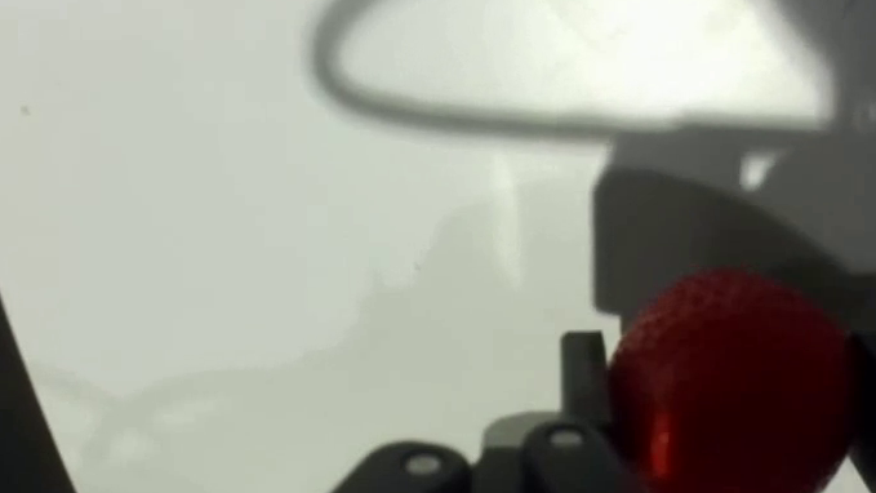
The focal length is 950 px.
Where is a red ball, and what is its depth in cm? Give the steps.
Pixel: (729, 362)
Endpoints: (639, 318), (829, 478)
Span in the image = √((829 - 639)² + (478 - 318)²) = 248 px
Real span ≈ 3.9 cm
Depth = focal length × real span / span in the image = 950 × 3.9 / 248 = 14.9 cm
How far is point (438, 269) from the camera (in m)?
0.205
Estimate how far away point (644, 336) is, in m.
0.154
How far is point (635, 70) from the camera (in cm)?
17.7
